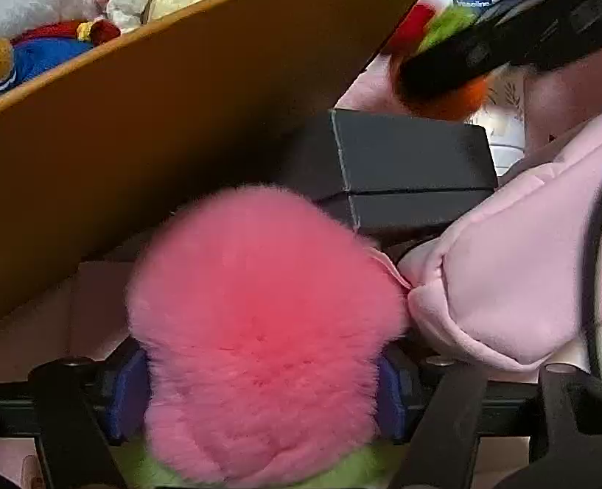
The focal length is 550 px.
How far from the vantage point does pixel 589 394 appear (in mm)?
86

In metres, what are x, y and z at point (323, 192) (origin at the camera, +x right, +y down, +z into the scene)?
(0.006, -0.014, 0.150)

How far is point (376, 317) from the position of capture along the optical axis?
124mm

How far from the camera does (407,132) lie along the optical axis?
6.45 inches

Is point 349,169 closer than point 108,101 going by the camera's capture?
No

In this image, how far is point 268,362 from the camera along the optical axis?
0.112m

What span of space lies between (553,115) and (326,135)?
15.8 centimetres

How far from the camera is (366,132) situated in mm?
154

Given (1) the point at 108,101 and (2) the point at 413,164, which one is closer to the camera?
(1) the point at 108,101

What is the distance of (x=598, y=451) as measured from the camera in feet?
0.221

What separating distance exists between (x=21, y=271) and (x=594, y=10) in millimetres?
173

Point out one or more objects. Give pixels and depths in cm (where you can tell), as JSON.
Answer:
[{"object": "pale pink pouch", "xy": [553, 246]}, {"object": "pink fluffy toy", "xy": [259, 327], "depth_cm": 11.4}, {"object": "orange box", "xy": [82, 157], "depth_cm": 11.4}, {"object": "dark grey box", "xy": [406, 165]}]

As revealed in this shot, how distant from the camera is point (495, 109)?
244 millimetres

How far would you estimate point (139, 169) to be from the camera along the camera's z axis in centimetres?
14.1

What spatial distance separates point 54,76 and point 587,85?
0.830ft

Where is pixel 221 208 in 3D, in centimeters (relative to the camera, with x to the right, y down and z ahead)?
(-1.9, -0.9, 13.2)

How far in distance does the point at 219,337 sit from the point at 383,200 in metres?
0.063

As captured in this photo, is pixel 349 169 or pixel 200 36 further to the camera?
pixel 349 169
